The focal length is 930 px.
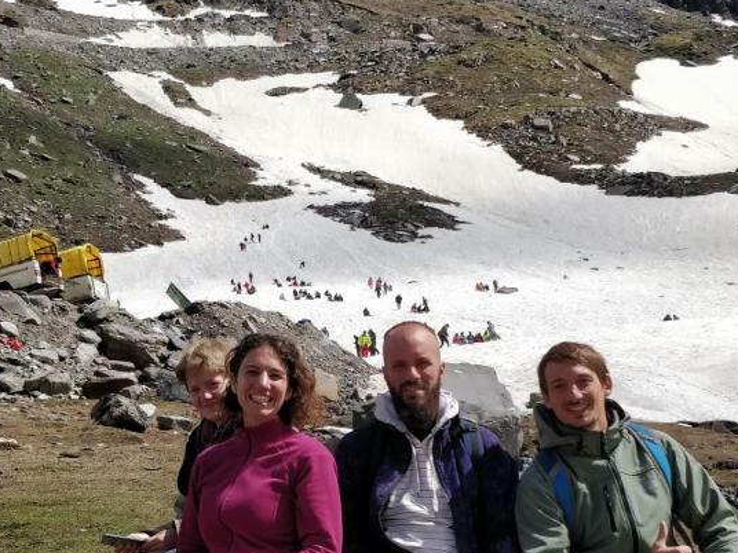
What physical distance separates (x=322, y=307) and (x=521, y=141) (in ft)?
123

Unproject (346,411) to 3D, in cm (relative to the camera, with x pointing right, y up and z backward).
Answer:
(-54, -321, -2170)

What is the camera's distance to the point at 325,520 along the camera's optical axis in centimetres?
464

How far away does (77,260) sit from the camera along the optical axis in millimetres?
33848

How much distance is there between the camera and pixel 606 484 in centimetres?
484

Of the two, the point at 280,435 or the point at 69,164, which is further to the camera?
the point at 69,164

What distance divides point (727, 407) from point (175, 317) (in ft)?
53.7

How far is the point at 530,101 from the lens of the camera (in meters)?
82.0

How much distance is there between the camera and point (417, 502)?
16.2 ft

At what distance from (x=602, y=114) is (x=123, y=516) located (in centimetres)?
7325

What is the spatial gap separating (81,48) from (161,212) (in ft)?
114

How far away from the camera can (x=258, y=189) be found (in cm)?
6043

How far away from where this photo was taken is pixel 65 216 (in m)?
48.9

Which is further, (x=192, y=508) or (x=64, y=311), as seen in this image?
(x=64, y=311)

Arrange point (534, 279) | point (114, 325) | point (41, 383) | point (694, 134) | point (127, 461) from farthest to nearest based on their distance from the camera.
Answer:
point (694, 134)
point (534, 279)
point (114, 325)
point (41, 383)
point (127, 461)

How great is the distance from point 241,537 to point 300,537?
314 mm

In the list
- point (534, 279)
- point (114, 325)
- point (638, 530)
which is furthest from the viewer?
point (534, 279)

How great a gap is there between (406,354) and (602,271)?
4599 cm

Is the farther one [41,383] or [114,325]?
[114,325]

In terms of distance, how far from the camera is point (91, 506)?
506 inches

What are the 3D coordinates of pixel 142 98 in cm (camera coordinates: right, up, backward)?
(-1769, 1362, -7466)

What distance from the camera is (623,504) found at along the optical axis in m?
4.78

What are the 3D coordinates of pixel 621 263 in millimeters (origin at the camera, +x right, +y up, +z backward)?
(13598, 563, -51191)
